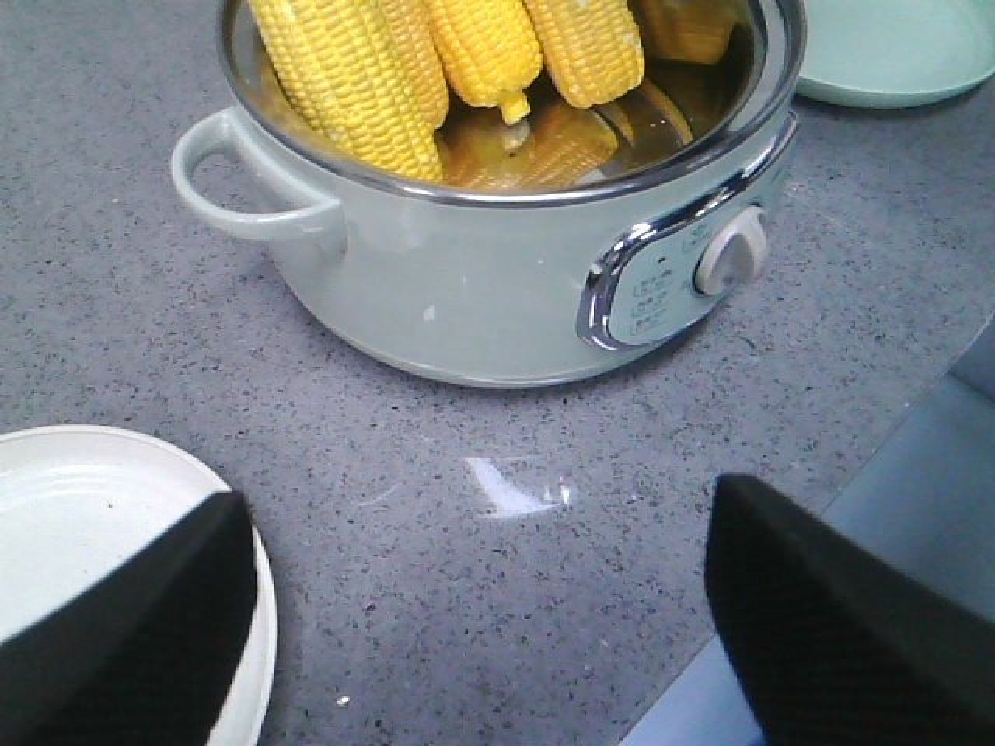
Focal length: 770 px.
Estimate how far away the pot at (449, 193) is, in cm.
29.3
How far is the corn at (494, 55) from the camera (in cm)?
36.9
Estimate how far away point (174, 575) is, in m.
0.088
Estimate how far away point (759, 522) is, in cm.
10.0
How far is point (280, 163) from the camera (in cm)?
28.4
